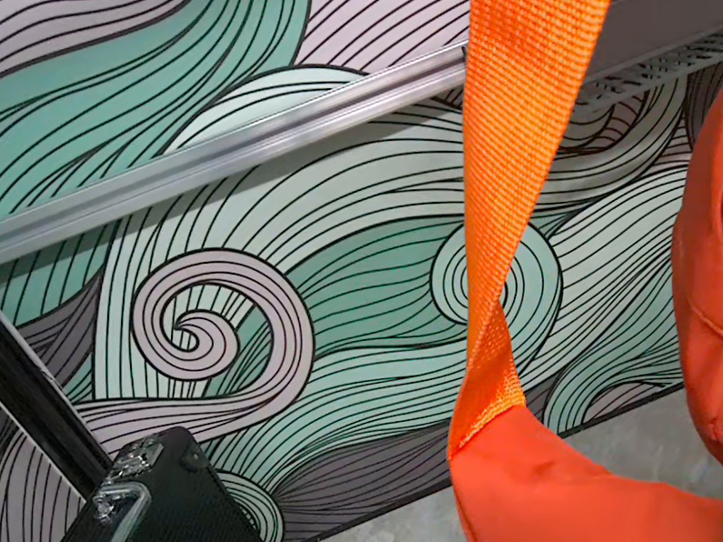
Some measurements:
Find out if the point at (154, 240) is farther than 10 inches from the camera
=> Yes
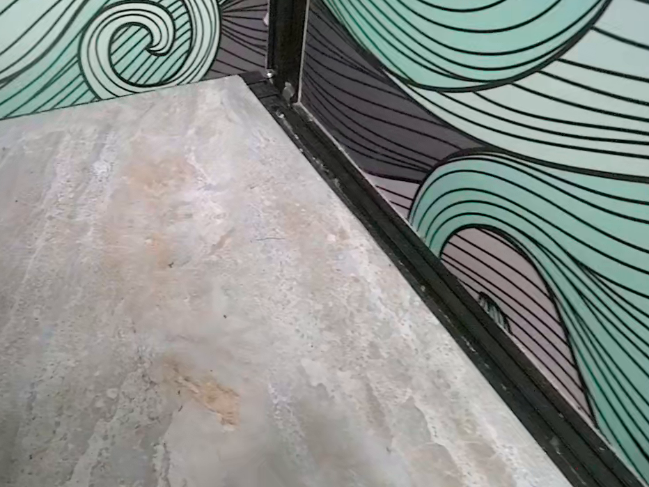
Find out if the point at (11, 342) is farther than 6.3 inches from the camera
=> Yes
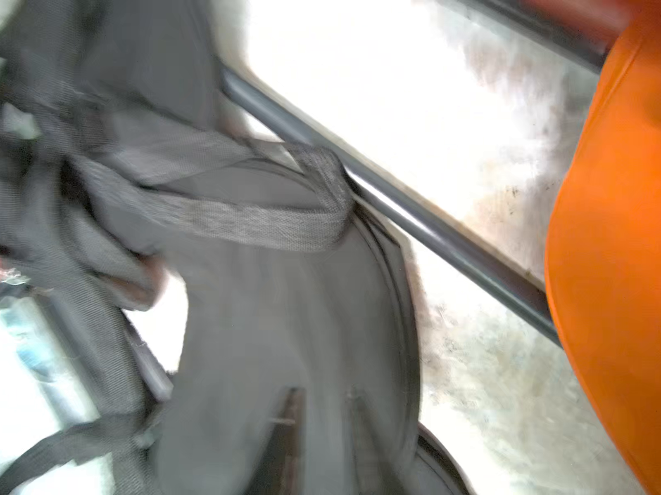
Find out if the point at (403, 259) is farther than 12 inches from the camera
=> No
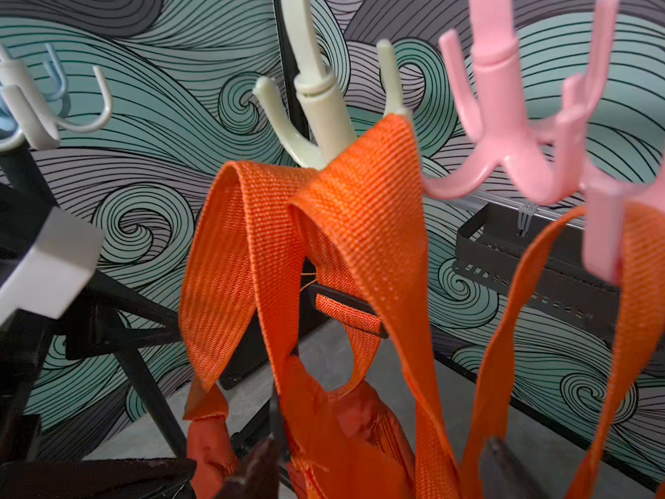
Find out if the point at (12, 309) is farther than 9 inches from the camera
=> No
